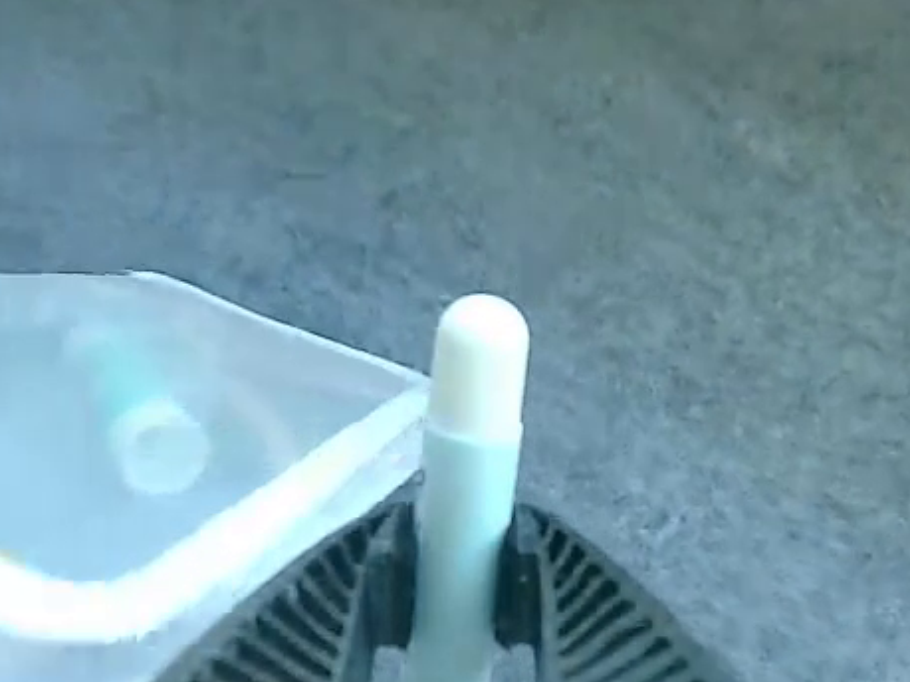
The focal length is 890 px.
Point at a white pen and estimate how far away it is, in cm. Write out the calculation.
Location: (464, 458)
Endpoints: (416, 561), (497, 571)
Size in the image = √((497 − 416)² + (571 − 561)²) = 82 px
Actual size ≈ 1.1 cm
Depth = focal length × actual size ÷ size in the image = 890 × 1.1 ÷ 82 = 11.9 cm
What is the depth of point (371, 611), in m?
0.113
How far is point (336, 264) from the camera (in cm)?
31.5
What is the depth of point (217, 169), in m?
0.328
